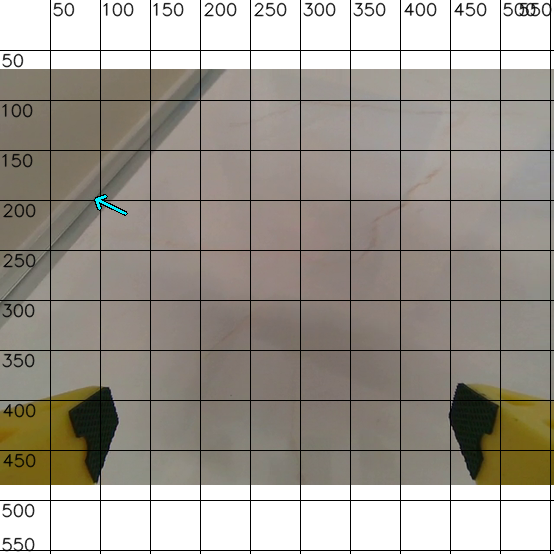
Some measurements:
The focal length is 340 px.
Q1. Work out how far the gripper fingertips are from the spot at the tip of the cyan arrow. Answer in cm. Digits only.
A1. 22.1

